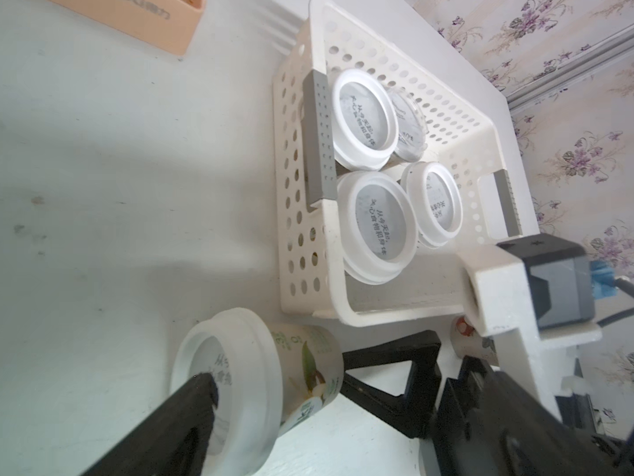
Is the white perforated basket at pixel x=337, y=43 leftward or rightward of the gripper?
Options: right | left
left
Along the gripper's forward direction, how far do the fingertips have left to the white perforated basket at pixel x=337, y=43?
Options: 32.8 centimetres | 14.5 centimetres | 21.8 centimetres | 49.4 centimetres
21.8 centimetres
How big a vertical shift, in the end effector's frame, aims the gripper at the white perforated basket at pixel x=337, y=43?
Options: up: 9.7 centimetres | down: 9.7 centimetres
up: 9.7 centimetres
